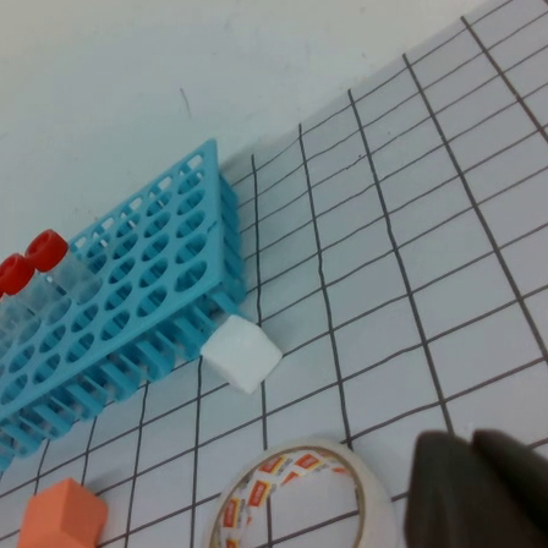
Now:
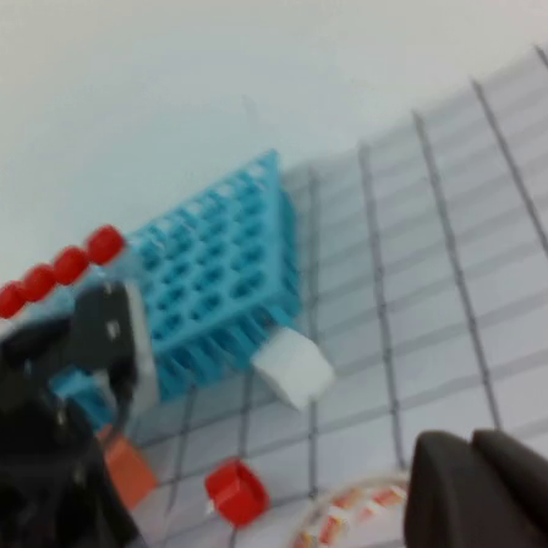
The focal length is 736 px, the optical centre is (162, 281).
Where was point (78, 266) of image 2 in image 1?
[24, 274]
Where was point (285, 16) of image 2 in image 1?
[211, 5]
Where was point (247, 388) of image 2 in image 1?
[200, 378]
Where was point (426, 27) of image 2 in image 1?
[351, 5]
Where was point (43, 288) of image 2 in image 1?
out of view
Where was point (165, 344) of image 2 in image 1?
[115, 344]
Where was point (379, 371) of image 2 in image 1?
[325, 344]
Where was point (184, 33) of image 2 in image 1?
[112, 29]
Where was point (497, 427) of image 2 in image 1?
[438, 392]
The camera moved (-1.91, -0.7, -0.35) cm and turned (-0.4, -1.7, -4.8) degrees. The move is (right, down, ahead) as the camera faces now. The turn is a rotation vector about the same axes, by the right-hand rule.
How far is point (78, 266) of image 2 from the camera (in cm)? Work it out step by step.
Same point in image 1: (24, 274)
Lens distortion: small
Corrected for the turn = (24, 274) rotated by (0.4, 1.7, 4.8) degrees = (48, 258)
Disparity in x = 48 − 78 = -30 px
Pixels from centre = 48 − 162 = -114 px
Depth = (focal length × move right − pixels from centre × move ahead) / disparity = (736 × (-1.91) − (-114) × (-0.35)) / (-30) = (-1405.76 − 39.9) / (-30) = -1445.66 / (-30) = 48.2 cm
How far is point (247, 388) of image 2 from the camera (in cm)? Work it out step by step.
Same point in image 1: (200, 378)
Lens distortion: small
Corrected for the turn = (200, 378) rotated by (0.4, 1.7, 4.8) degrees = (214, 377)
Disparity in x = 214 − 247 = -33 px
Pixels from centre = 214 − 162 = 52 px
Depth = (focal length × move right − pixels from centre × move ahead) / disparity = (736 × (-1.91) − 52 × (-0.35)) / (-33) = (-1405.76 − (-18.2)) / (-33) = -1387.56 / (-33) = 42.0 cm
